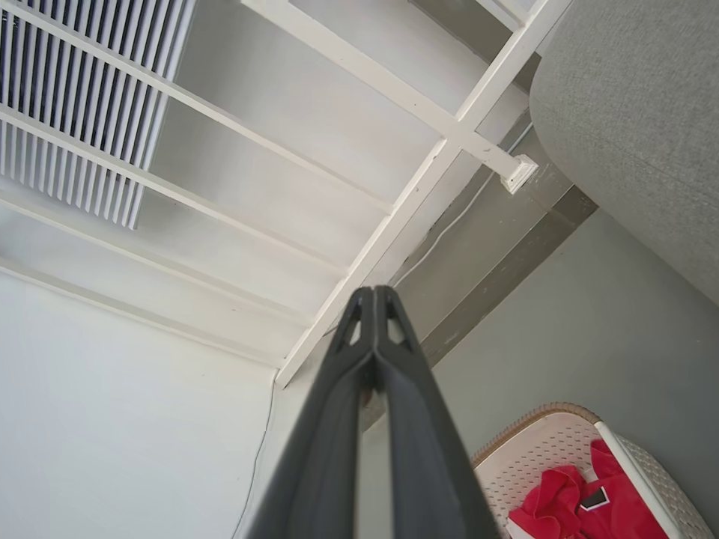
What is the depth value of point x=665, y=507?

It's 10.5 inches away.

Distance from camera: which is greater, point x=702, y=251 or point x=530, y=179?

I think point x=530, y=179.

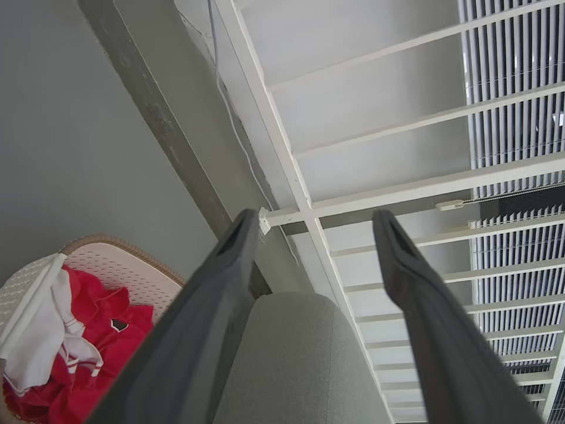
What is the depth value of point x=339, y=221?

It's 44.4 inches away.

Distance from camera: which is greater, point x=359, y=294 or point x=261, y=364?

I think point x=359, y=294.

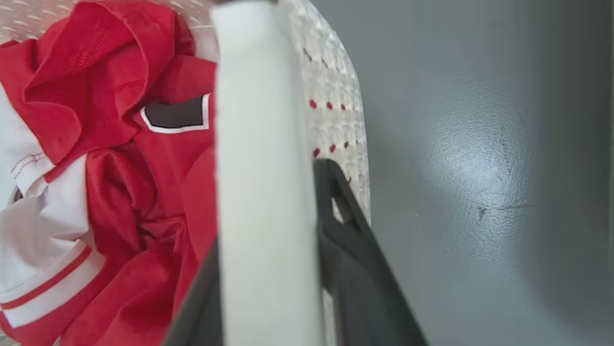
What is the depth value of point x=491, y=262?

It's 13.8 inches away.

